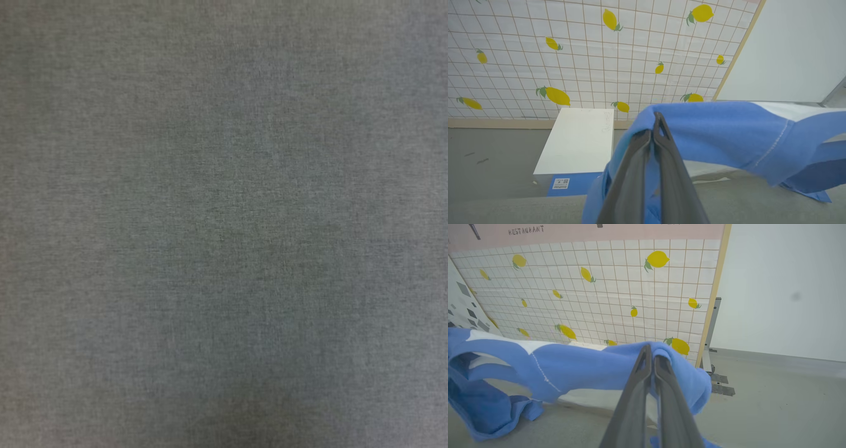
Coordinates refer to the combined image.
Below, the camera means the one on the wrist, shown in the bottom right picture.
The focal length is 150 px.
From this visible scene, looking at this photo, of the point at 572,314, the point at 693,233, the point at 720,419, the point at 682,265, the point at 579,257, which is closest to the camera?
the point at 693,233

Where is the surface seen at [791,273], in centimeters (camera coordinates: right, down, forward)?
(52.5, -23.0, 54.2)

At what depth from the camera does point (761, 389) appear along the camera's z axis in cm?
68.3

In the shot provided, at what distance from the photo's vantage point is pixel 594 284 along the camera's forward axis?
1.888 ft

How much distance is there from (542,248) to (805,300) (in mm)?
1016

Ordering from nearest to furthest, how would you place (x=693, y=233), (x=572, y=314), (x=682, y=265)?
1. (x=693, y=233)
2. (x=682, y=265)
3. (x=572, y=314)

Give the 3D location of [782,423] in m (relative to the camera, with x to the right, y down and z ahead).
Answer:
(0.513, 0.333, 0.566)

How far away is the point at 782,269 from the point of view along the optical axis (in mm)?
540

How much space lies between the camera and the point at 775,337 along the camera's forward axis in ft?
2.277

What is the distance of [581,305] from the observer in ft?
2.127

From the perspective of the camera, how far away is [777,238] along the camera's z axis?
1.619ft

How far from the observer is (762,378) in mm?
731

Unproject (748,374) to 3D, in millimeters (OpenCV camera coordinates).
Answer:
(493, 190, 748)

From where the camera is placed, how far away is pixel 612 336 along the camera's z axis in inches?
27.96

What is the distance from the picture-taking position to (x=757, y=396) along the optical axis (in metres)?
0.660

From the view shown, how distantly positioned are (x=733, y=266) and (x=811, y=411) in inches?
26.18

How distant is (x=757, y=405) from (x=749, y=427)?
113 mm

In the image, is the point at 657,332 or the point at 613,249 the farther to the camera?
the point at 657,332

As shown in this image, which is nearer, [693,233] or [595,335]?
[693,233]

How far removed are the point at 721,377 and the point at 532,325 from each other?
1.016m

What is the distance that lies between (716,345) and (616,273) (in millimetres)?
597

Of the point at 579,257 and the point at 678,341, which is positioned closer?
the point at 579,257

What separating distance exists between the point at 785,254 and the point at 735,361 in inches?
20.48
